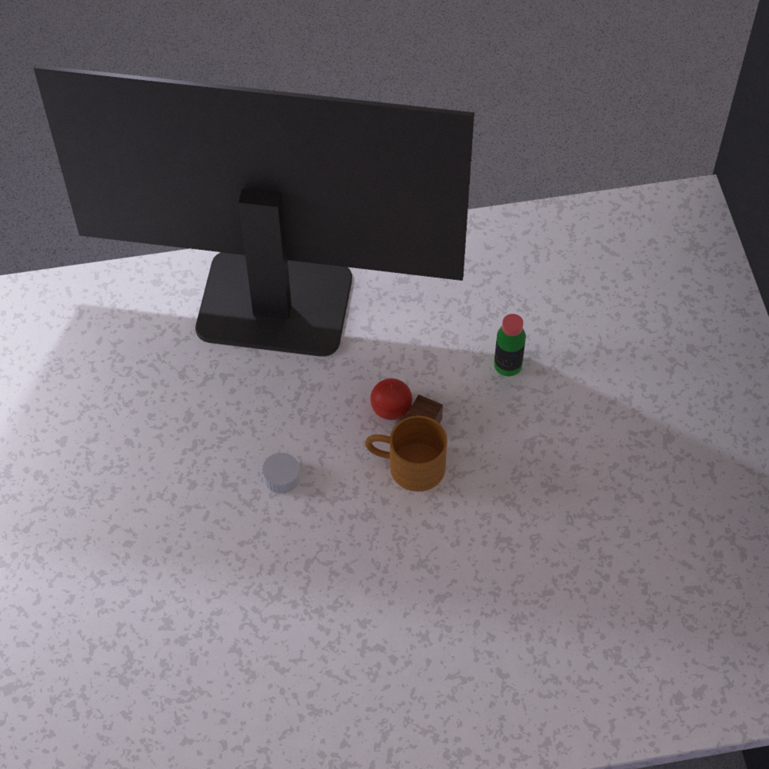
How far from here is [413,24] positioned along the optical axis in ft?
12.689

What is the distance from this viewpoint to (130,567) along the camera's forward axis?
2178 millimetres

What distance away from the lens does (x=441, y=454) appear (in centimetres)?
218.3

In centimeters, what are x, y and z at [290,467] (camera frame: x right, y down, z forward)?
(-13.3, 11.7, 223.2)

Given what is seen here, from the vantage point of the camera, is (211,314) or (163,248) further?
(163,248)

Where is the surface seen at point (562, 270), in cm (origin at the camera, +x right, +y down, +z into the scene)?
(27.5, -17.7, 244.4)

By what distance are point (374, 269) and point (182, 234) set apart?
11.09 inches

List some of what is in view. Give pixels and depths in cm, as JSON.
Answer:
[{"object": "bottle", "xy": [510, 346], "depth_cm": 227.4}, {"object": "cap", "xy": [281, 473], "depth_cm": 222.7}]

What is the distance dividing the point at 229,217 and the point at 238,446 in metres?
0.329

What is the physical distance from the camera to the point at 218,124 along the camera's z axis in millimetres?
2068

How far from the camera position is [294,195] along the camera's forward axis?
2.172m

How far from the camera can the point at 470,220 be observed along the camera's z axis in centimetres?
249.6

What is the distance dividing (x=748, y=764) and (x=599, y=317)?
3.204 feet

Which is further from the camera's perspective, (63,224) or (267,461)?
(63,224)

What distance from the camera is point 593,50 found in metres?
3.819

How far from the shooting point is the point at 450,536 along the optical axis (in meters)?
2.201

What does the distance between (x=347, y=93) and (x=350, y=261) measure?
5.100 ft

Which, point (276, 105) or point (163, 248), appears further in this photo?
point (163, 248)
